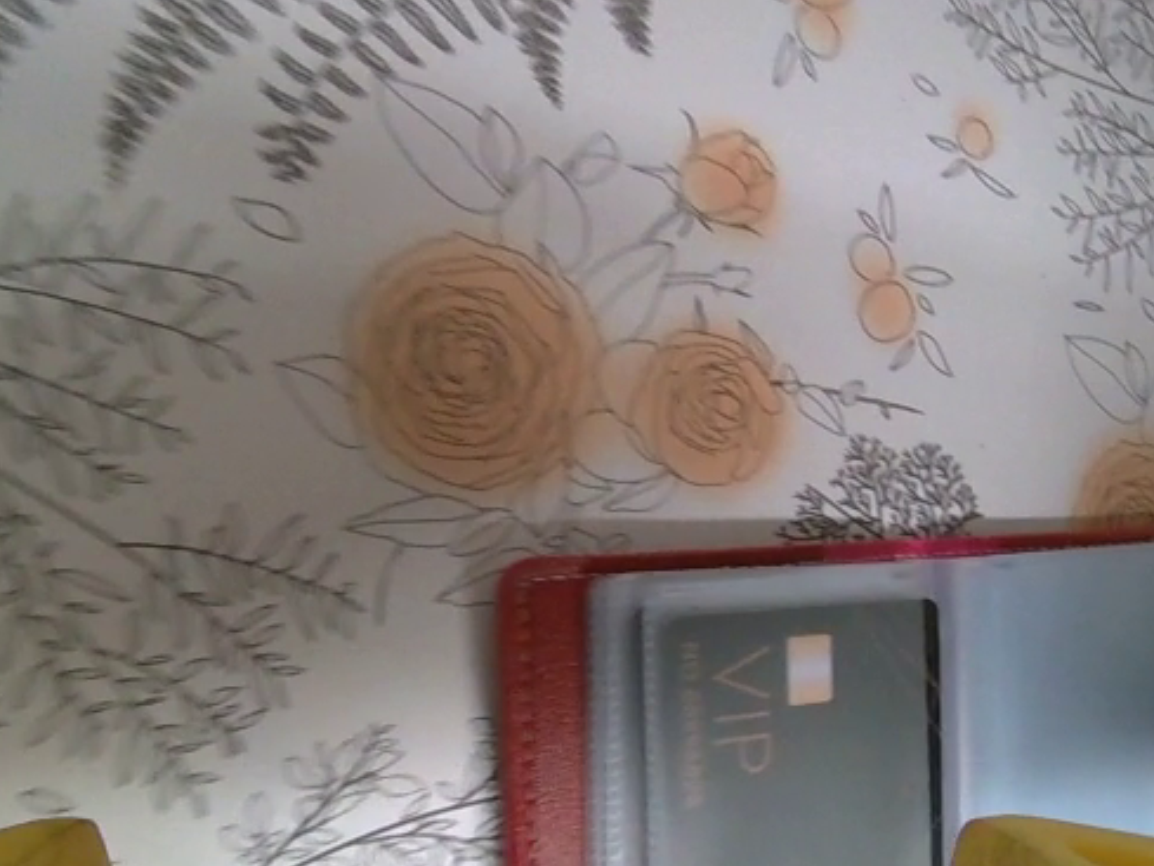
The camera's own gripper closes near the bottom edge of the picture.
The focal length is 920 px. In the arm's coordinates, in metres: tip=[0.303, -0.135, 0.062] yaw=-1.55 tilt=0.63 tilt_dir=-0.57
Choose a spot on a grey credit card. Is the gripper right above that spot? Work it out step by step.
Grey credit card: pixel (789, 848)
Going straight down, the gripper lands at: (443, 766)
Error right in the image: about 0.059 m
Error up in the image: about -0.018 m
Image right, in the arm's axes = (cos(yaw), sin(yaw)) = (cos(-1.55), sin(-1.55)) = (0.021, -1.000)
Image up, in the arm's axes = (-sin(yaw), cos(yaw)) = (1.000, 0.021)
Move = error right * image right + error up * image up = 0.059 * (0.021, -1.000) + (-0.018) * (1.000, 0.021) = (-0.017, -0.059) m
Target = tip + move = (0.303, -0.135) + (-0.017, -0.059) = (0.286, -0.194) m
Length of the move = sqrt((-0.017)^2 + (-0.059)^2) = 0.061 m
Lined up (within 0.02 m)? 0.061 >= 0.02, so no
